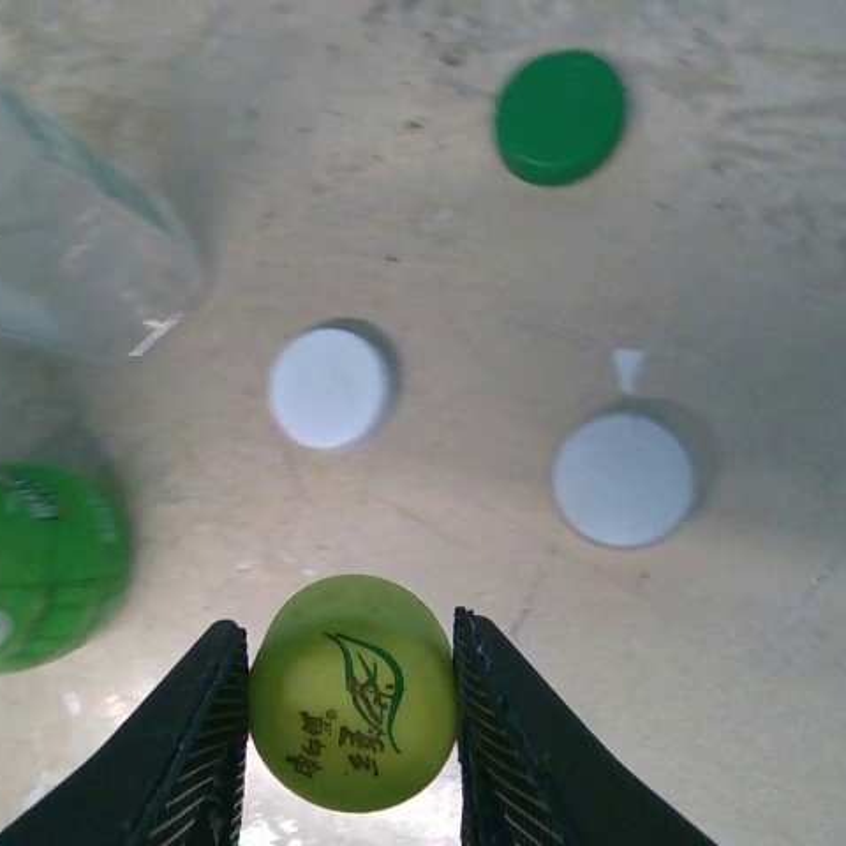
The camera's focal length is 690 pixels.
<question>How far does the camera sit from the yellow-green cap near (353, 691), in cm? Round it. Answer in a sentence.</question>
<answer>In this image, the depth of the yellow-green cap near (353, 691) is roughly 9 cm.</answer>
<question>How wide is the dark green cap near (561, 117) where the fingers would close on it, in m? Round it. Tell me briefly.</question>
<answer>The dark green cap near (561, 117) is roughly 0.04 m across.</answer>
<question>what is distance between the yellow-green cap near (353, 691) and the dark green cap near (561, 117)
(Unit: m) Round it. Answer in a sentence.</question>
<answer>distance from the yellow-green cap near (353, 691) to the dark green cap near (561, 117) is roughly 0.19 m</answer>
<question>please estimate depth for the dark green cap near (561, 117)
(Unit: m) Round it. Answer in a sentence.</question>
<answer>The depth of the dark green cap near (561, 117) is 0.21 m.</answer>
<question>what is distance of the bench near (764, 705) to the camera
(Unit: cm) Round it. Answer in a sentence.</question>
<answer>The distance from the camera to the bench near (764, 705) is 19 cm.</answer>
